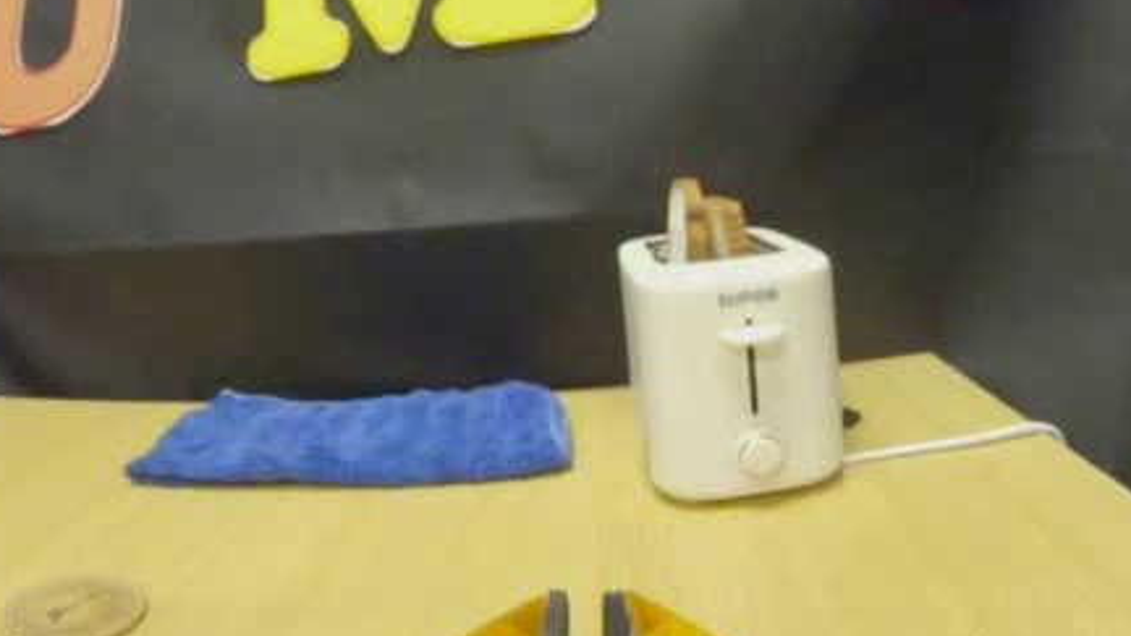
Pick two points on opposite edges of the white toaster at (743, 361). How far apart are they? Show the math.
True size ≈ 12.5 cm
Edges: (632, 372), (835, 352)
Size in the image = √((835 − 632)² + (372 − 352)²) = 204 px
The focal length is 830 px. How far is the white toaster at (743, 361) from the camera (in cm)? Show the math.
Distance from the camera = focal length × true size / size in the image = 830 × 12.5 / 204 = 50.9 cm
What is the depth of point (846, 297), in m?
0.710
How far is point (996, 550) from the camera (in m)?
0.372
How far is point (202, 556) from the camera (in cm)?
44.1
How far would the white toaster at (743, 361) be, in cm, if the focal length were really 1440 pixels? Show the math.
Distance from the camera = focal length × true size / size in the image = 1440 × 12.5 / 204 = 88.2 cm
